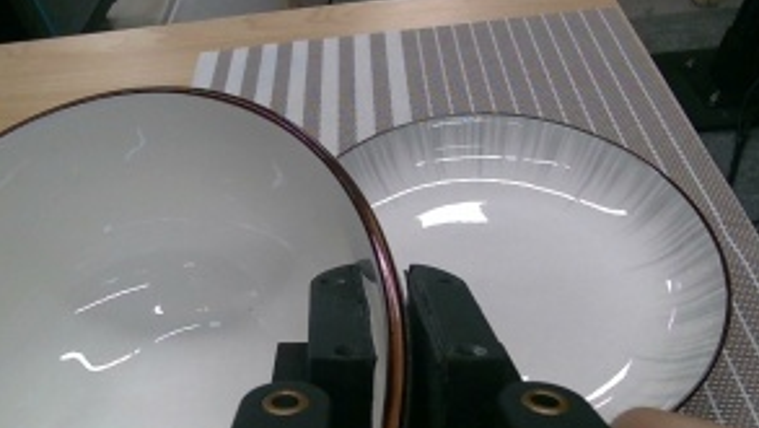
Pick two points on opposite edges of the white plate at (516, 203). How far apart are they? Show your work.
Physical size ~ 17.2 cm
Edge pixels: (417, 122), (704, 373)
Size in pixels = sqrt((704 - 417)**2 + (373 - 122)**2) = 381 px
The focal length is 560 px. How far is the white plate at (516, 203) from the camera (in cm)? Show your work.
Distance from the camera = focal length * physical size / size in pixels = 560 * 17.2 / 381 = 25.3 cm
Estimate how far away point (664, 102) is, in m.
0.329
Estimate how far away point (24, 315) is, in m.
0.171
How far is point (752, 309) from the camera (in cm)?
24.0
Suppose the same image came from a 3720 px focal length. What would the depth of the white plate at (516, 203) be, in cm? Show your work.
Distance from the camera = focal length * physical size / size in pixels = 3720 * 17.2 / 381 = 167.9 cm
